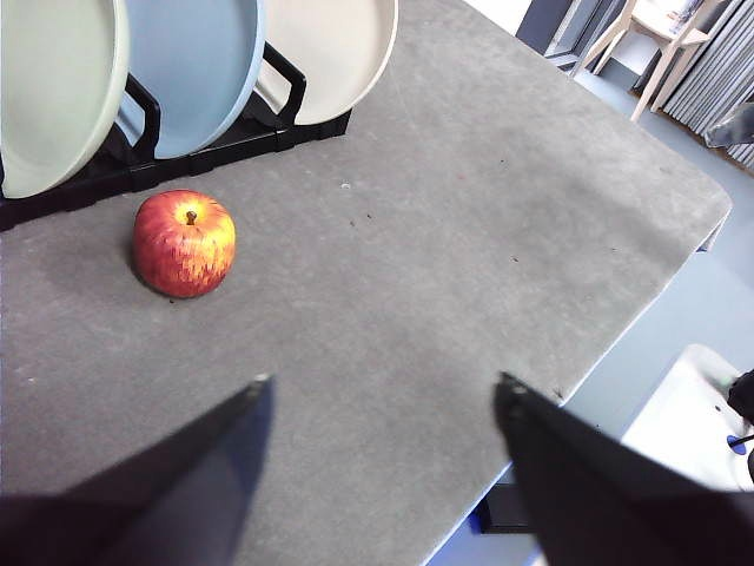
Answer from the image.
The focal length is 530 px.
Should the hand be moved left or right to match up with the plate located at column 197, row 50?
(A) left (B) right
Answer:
(A)
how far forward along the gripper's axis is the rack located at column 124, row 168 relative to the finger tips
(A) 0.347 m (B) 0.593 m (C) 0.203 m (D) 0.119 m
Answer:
(A)
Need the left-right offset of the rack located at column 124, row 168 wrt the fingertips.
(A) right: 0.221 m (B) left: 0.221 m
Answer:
(B)
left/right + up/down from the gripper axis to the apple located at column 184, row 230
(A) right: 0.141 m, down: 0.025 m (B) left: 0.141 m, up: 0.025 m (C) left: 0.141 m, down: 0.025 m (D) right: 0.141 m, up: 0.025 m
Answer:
(C)
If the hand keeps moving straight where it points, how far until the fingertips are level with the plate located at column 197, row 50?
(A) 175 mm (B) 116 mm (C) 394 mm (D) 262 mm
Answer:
(C)
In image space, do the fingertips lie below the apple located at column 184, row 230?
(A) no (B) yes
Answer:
(B)
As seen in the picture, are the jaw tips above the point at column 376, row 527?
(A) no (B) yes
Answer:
(B)
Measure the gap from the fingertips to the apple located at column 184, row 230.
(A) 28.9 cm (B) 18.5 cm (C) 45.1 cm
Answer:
(A)
